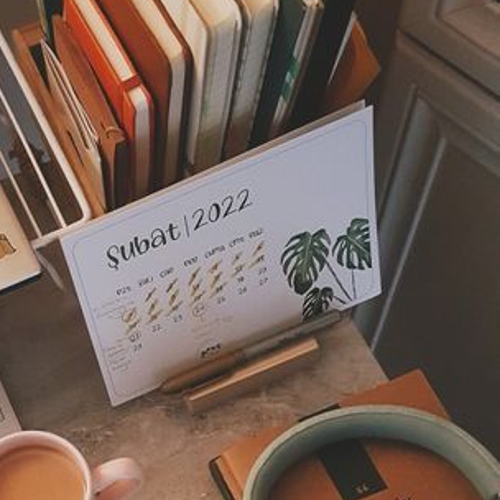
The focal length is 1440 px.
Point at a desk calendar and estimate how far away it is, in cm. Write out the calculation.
Pixel: (231, 254)
Endpoints: (89, 329), (372, 175)
Apparent span = √((372 − 89)² + (329 − 175)²) = 322 px
Real span ≈ 19.8 cm
Depth = focal length × real span ÷ apparent span = 1440 × 19.8 ÷ 322 = 88.5 cm
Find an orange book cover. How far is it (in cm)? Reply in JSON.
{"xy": [114, 79], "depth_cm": 80.3}
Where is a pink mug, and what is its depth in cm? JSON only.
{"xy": [43, 499], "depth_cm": 87.1}
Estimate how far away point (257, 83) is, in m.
0.83
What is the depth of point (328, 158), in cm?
86.0
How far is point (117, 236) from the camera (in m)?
0.84
